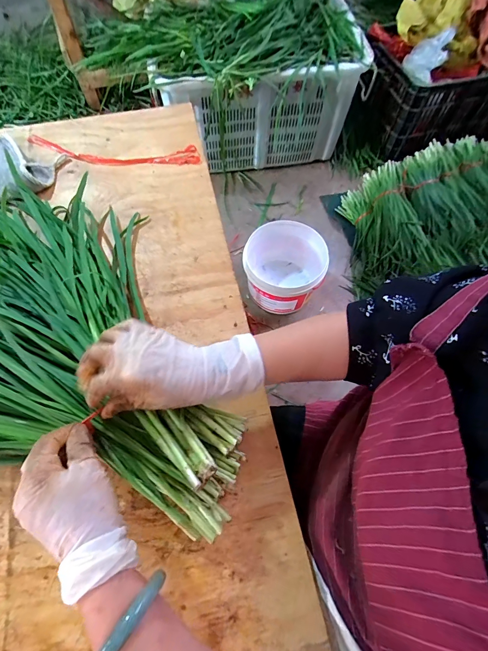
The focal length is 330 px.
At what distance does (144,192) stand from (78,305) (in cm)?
25.8

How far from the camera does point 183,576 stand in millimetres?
340

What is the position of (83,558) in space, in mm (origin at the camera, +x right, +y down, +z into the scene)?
(-108, 157, 220)

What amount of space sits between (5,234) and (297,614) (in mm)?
630

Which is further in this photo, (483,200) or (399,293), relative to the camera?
(483,200)

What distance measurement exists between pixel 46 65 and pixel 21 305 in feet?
5.483

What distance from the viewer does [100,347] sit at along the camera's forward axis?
0.293 m

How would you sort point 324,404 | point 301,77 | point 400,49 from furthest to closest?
point 400,49 → point 301,77 → point 324,404

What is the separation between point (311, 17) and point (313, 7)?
2.8cm

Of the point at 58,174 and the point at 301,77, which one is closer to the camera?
the point at 58,174

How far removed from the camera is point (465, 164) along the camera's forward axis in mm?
1161

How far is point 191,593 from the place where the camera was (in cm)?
33.5

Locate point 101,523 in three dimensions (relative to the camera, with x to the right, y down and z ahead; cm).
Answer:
(-10.3, 14.3, 23.7)

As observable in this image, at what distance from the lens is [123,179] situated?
0.577m

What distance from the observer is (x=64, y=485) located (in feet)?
0.800

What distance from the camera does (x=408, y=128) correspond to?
1.322m

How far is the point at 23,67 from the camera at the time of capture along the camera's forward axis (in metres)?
1.452

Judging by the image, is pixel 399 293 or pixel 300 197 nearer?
pixel 399 293

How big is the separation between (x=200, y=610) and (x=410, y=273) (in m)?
0.938

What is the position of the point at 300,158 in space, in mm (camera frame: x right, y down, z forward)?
(236, -699, 1367)

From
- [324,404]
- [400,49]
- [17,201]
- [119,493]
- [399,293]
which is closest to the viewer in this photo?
[399,293]

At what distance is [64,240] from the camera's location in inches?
19.54

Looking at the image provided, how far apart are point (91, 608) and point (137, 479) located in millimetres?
112
